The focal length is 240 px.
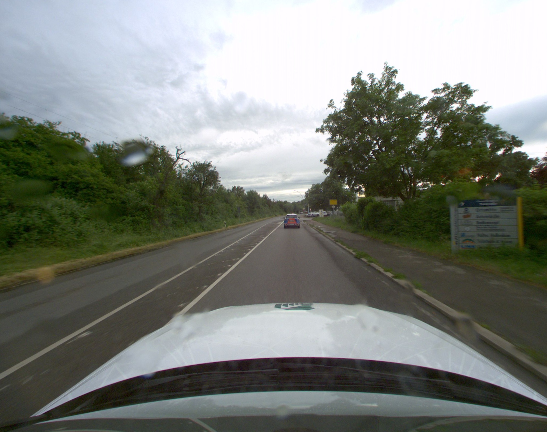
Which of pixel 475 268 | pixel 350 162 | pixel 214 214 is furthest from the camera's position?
pixel 214 214

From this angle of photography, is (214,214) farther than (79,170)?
Yes

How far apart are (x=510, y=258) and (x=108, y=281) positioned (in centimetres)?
1010

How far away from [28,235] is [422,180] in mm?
17596

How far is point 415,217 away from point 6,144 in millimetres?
23833

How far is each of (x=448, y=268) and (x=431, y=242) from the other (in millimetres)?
3603

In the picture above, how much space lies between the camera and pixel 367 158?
15.9m

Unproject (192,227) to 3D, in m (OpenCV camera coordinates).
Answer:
(-8.11, 1.09, 24.78)

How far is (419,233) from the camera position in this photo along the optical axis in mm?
10545

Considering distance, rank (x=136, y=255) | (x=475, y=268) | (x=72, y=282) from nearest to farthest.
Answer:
(x=475, y=268) < (x=72, y=282) < (x=136, y=255)

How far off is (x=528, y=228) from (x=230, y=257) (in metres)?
8.78

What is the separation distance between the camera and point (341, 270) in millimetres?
6273

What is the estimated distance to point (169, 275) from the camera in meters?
6.54

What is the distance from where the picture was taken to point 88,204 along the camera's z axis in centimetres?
1536

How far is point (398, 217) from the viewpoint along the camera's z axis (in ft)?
40.9

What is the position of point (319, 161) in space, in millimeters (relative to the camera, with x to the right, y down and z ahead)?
(3031, -3465, 15082)

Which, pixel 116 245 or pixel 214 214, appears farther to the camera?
pixel 214 214

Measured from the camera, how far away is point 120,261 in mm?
10055

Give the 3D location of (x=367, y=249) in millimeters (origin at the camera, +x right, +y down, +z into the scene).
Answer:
(3775, 1327, 9289)

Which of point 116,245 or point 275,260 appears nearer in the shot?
point 275,260

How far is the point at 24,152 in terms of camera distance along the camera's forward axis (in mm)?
16405

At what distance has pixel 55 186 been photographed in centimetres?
1635

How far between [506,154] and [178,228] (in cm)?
4468
